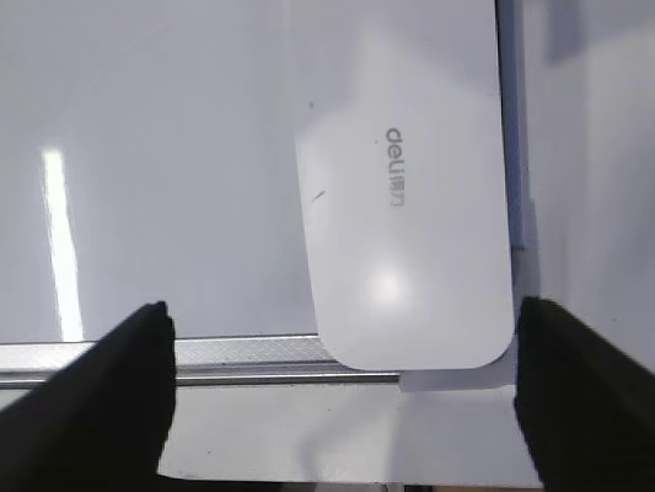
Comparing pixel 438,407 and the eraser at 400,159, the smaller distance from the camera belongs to the eraser at 400,159.
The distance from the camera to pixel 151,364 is 11.1 cm.
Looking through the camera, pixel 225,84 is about 21.3 cm away.
